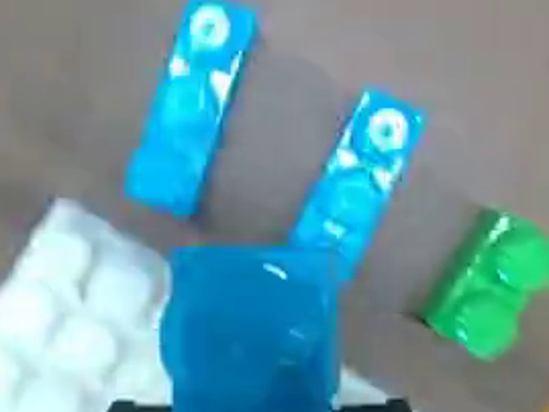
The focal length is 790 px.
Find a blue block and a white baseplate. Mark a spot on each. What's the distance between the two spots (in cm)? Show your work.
Blue block: at (192, 98), depth ~ 33.2 cm
White baseplate: at (62, 345), depth ~ 34.9 cm
Difference in the image plane ~ 12.3 cm
Depth difference = 34.9 - 33.2 = 1.7 cm
Straight-line distance = sqrt(difference in the image plane**2 + depth difference**2) = sqrt(12.3**2 + 1.7**2) = 12.4 cm
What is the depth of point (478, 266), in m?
0.35
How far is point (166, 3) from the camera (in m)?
0.39
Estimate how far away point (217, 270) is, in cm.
12.8
